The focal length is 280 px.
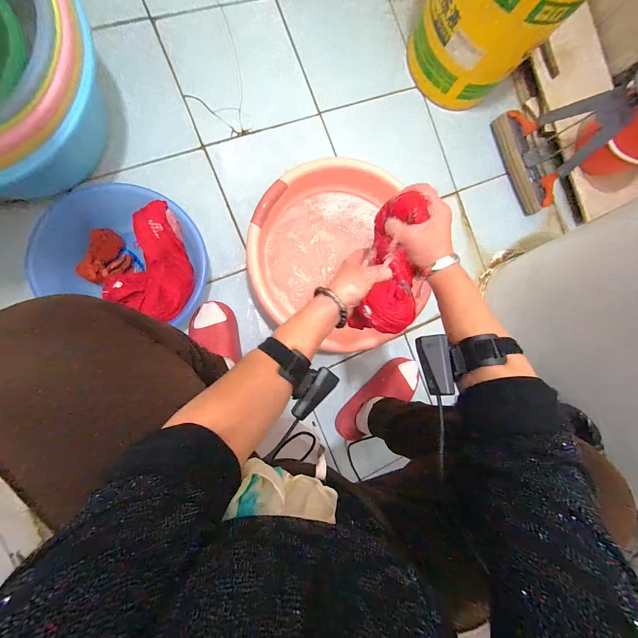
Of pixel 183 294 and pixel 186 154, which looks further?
pixel 186 154

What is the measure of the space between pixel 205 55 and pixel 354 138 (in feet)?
1.29

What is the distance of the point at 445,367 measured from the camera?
31.6 cm

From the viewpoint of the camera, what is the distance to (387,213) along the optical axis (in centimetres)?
37.5

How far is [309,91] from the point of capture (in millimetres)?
687

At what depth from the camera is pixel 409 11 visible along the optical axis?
736 millimetres

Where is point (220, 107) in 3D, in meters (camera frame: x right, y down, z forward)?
(-0.229, -0.495, 0.649)

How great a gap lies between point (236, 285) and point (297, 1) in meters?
0.71

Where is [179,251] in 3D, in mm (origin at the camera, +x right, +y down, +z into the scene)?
(-288, -139, 573)

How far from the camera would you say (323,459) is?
0.36 metres

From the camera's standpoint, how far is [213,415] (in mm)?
273

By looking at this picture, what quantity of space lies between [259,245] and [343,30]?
62.5 centimetres

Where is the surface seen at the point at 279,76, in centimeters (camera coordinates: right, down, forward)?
(-9.7, -58.9, 67.5)

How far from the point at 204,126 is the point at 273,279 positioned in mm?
397

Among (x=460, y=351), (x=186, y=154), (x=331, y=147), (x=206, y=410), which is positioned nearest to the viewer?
(x=206, y=410)

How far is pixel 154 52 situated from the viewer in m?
0.62

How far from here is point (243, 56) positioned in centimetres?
66.0

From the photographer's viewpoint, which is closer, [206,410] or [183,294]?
[206,410]

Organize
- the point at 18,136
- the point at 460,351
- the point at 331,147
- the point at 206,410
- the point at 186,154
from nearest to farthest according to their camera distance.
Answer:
the point at 206,410 → the point at 460,351 → the point at 18,136 → the point at 186,154 → the point at 331,147

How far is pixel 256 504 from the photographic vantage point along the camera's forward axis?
0.26 meters

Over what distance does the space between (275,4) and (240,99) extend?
9.89 inches

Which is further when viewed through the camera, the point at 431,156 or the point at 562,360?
the point at 431,156

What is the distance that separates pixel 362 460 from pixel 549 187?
875mm
